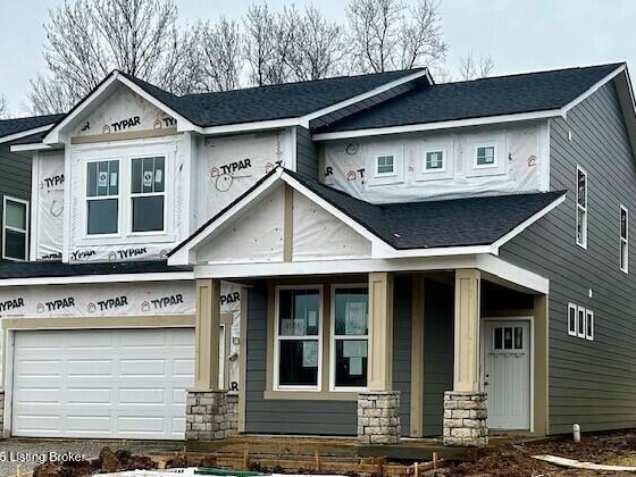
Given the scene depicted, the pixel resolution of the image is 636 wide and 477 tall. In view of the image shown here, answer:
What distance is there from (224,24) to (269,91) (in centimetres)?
2071

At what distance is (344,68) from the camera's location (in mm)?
39838

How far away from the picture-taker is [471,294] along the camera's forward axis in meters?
15.2

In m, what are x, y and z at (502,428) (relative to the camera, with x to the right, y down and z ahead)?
(3.13, 3.22, 18.92)

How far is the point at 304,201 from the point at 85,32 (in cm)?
2492

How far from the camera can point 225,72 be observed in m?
41.4

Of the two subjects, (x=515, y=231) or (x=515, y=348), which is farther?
(x=515, y=348)

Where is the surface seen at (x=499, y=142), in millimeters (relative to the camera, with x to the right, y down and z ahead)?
(3039, -1610, 18729)

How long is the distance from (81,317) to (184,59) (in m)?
22.3

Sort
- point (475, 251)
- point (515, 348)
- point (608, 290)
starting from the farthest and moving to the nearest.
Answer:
1. point (608, 290)
2. point (515, 348)
3. point (475, 251)

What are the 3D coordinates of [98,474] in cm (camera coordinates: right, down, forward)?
(-269, 288, 1370)

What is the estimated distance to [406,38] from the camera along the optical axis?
132 ft

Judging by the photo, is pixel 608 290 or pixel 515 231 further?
pixel 608 290

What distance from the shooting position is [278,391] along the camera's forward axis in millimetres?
18552

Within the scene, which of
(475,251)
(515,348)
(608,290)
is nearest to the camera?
(475,251)

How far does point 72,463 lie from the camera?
1454cm

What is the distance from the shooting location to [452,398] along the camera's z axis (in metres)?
15.1

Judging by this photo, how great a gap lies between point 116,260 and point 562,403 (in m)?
8.29

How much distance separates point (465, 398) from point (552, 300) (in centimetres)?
457

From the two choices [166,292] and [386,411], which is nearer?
[386,411]

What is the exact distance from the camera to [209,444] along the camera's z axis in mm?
16762

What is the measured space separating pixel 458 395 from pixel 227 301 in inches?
212

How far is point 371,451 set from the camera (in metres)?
15.3
